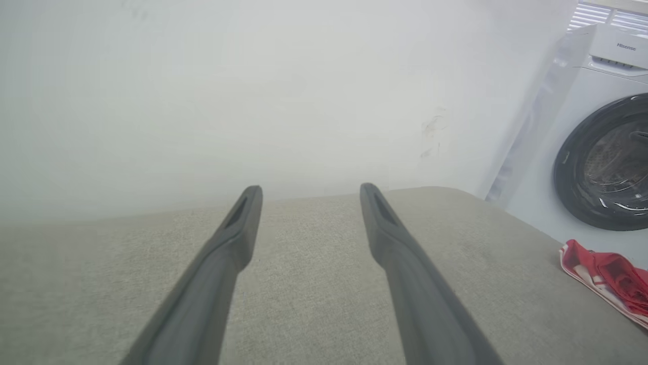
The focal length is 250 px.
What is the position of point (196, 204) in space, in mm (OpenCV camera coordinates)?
(-278, 69, 539)

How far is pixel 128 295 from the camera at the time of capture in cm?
21.4

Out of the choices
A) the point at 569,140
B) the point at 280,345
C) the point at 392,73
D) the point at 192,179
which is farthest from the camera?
the point at 569,140

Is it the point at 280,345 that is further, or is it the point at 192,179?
the point at 192,179

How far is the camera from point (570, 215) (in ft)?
3.256

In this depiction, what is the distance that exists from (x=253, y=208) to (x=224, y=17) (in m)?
0.467

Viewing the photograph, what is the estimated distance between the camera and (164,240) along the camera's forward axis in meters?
0.289

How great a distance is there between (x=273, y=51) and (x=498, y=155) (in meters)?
0.990

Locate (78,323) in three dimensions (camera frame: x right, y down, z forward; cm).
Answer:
(-19.4, 11.9, 18.3)

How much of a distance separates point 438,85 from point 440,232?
49.9 centimetres

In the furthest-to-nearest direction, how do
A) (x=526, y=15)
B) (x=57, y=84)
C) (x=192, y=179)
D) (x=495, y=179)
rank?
(x=495, y=179) → (x=526, y=15) → (x=192, y=179) → (x=57, y=84)

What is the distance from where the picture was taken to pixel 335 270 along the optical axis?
280 millimetres

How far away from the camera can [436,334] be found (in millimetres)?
52

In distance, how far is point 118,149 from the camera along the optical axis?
43.9 centimetres

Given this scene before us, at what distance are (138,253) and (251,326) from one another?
0.157 metres

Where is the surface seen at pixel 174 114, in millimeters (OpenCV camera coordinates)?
(-277, -108, 457)

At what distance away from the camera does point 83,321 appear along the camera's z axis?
0.606ft

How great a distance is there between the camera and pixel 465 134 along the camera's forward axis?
864mm

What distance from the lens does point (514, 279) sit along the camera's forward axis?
31.8 cm

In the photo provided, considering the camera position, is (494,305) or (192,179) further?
(192,179)

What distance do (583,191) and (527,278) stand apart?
961 mm

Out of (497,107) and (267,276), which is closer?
(267,276)

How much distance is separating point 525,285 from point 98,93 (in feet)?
2.285
